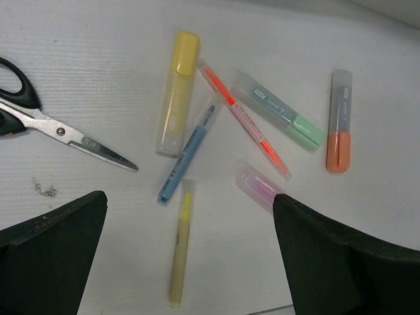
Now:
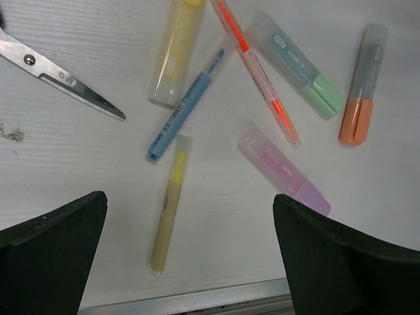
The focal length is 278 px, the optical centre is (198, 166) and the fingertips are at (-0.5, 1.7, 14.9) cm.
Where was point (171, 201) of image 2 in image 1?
[183, 237]
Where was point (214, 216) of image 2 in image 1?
[221, 248]
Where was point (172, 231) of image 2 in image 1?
[185, 265]
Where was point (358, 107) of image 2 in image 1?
[337, 139]
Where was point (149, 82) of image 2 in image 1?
[155, 138]
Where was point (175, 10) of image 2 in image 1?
[171, 81]
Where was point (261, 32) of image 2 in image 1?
[243, 88]
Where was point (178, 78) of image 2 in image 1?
[178, 132]
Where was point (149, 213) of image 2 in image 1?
[163, 250]
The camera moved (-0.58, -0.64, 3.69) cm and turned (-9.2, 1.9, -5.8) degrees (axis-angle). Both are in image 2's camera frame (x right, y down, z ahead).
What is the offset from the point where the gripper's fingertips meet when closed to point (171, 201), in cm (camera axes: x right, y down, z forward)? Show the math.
Same point in image 1: (183, 237)
Lens distortion: small
With the camera's turn undone = (183, 237) rotated by (9.2, -1.9, 5.8) degrees = (170, 189)
Shift in y = 189 − 201 = -12 px
Pixels from centre = 189 − 166 = 23 px
Depth = (focal length × move down − pixels from centre × move ahead) / shift = (278 × (-0.64) − 23 × 3.69) / (-12) = (-177.92 − 84.87) / (-12) = -262.79 / (-12) = 21.9 cm
Right of the camera = (x − centre x) × depth / focal length = (171 − 198) × 21.9 / 278 = -2.1 cm
Down from the camera = (y − centre y) × depth / focal length = (201 − 166) × 21.9 / 278 = 2.8 cm
From the fingertips = (right, down, depth) − fingertips = (-2.1, 2.8, 21.9) − (-0.5, 1.7, 14.9) = (-1.6, 1.1, 7.0) cm
Between the fingers? no
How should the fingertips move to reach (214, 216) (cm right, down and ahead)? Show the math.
Same point in image 1: (221, 248)
Lens distortion: small
With the camera's turn undone = (221, 248) rotated by (9.2, -1.9, 5.8) degrees = (205, 203)
Shift in y = 203 − 216 = -13 px
Pixels from centre = 203 − 166 = 37 px
Depth = (focal length × move down − pixels from centre × move ahead) / shift = (278 × (-0.64) − 37 × 3.69) / (-13) = (-177.92 − 136.53) / (-13) = -314.45 / (-13) = 24.2 cm
Right of the camera = (x − centre x) × depth / focal length = (214 − 198) × 24.2 / 278 = 1.4 cm
Down from the camera = (y − centre y) × depth / focal length = (216 − 166) × 24.2 / 278 = 4.4 cm
From the fingertips = (right, down, depth) − fingertips = (1.4, 4.4, 24.2) − (-0.5, 1.7, 14.9) = (1.9, 2.7, 9.3) cm
Between the fingers? no
